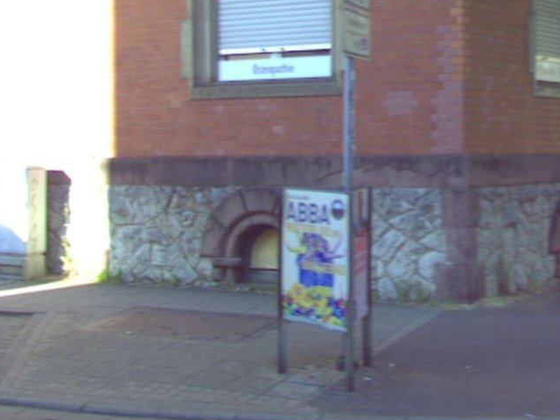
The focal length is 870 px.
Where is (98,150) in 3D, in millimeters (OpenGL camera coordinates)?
(-2029, 666, -9970)

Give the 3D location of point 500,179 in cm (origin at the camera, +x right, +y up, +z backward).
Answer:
(212, 28, -827)

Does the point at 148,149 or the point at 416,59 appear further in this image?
the point at 148,149

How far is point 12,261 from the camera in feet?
33.2

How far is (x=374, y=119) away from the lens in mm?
8459

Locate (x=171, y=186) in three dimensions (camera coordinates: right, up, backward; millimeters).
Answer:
(-1143, 251, -9481)

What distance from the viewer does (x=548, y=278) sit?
8.89 metres

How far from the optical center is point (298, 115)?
28.9ft

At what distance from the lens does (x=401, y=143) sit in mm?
8182

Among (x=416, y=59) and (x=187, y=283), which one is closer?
(x=416, y=59)

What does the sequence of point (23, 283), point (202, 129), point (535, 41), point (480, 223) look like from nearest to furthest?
point (480, 223) → point (535, 41) → point (202, 129) → point (23, 283)

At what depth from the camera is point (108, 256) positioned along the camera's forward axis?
991 centimetres

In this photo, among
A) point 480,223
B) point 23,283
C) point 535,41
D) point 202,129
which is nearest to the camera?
point 480,223

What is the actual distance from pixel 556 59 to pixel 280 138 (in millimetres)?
3372

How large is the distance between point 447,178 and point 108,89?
13.3 feet

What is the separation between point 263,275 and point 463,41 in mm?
3185

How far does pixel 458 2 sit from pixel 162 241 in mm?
3976

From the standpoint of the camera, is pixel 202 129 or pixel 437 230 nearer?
pixel 437 230

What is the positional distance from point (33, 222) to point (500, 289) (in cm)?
524

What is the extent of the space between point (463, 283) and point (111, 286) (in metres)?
3.87

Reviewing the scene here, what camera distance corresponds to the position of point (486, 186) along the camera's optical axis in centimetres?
813

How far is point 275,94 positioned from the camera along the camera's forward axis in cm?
891

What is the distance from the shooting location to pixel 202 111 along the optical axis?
9.31 metres
